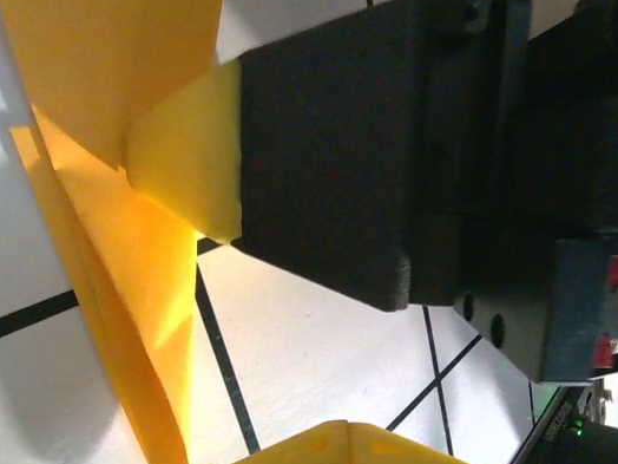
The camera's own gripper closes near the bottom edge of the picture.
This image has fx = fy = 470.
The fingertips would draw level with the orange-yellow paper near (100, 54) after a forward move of 4.6 cm.
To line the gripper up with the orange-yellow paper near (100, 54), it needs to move 5.5 cm to the left.
